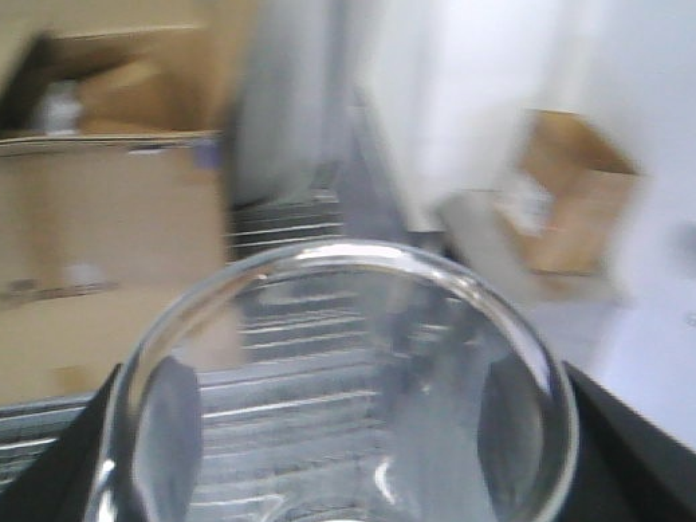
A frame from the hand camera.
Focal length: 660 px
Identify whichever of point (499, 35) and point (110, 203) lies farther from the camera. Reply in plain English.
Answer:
Point (499, 35), by depth.
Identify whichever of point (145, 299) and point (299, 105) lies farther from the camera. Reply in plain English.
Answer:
Point (299, 105), by depth.
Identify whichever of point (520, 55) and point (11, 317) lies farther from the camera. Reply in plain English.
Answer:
Point (520, 55), by depth.
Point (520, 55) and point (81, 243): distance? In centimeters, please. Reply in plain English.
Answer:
About 96.5 cm, straight-line.
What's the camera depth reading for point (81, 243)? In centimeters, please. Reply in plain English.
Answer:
The camera is 94.5 cm from point (81, 243).
